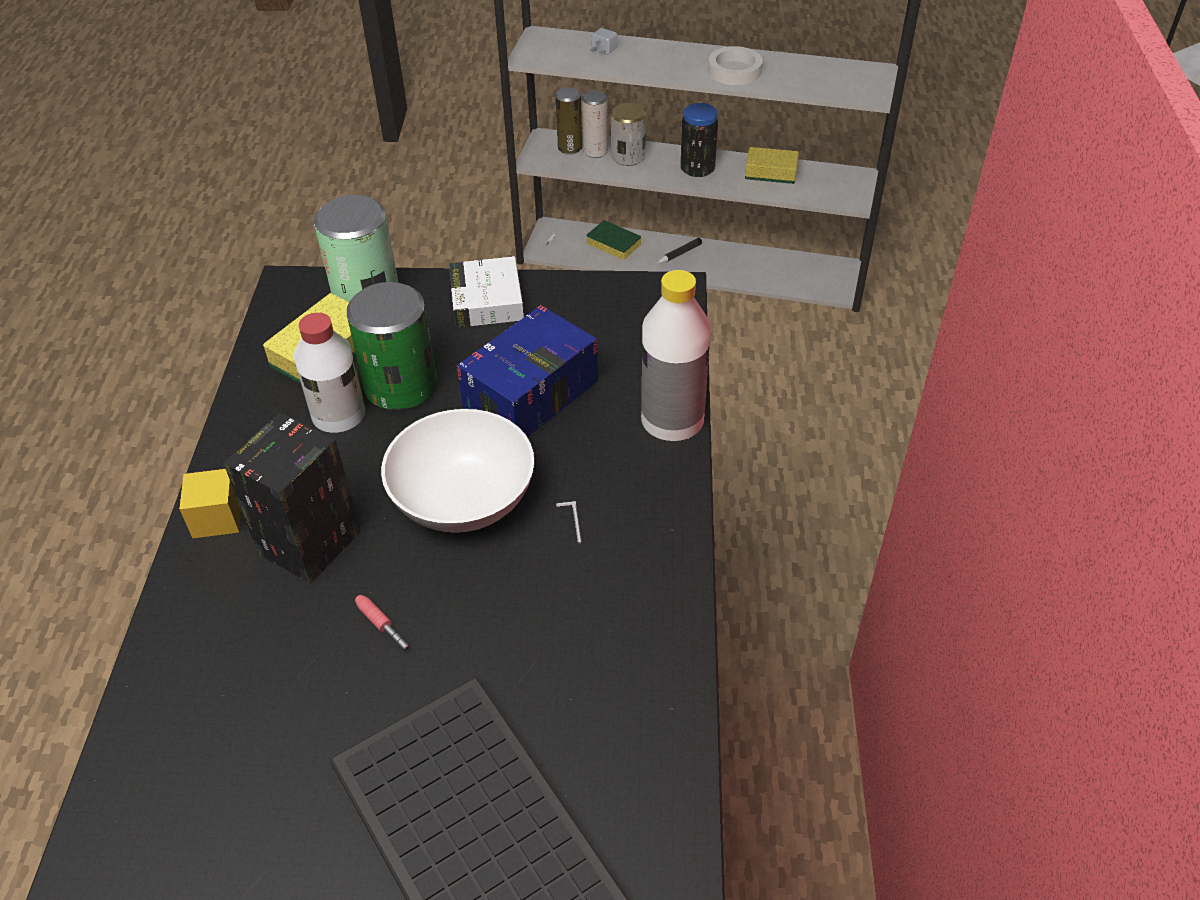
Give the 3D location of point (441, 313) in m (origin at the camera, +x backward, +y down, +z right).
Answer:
(-1.257, -0.148, -0.172)

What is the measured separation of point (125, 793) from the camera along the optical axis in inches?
34.91

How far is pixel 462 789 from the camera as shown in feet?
2.843

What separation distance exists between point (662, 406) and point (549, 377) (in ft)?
0.367

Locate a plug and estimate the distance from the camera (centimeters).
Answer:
[379,620], 97.6 centimeters

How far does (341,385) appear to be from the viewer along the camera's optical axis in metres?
1.100

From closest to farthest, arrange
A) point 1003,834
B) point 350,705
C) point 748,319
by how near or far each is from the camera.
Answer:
point 350,705
point 1003,834
point 748,319

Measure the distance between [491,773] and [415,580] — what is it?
20.9 centimetres

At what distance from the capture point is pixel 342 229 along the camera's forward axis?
118.0cm

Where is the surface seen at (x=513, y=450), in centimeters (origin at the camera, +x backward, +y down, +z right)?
(-108.4, 0.0, -8.1)

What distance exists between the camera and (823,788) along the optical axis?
1.768 m

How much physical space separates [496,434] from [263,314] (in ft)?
1.127

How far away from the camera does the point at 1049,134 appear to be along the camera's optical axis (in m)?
0.997

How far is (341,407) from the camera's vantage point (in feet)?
3.668

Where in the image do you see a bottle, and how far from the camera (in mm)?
(675, 361), 1047 mm

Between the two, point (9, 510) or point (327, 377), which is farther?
point (9, 510)

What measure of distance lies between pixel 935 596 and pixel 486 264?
64.4 cm

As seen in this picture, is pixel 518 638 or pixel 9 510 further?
pixel 9 510

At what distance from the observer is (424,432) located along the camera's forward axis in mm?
1089
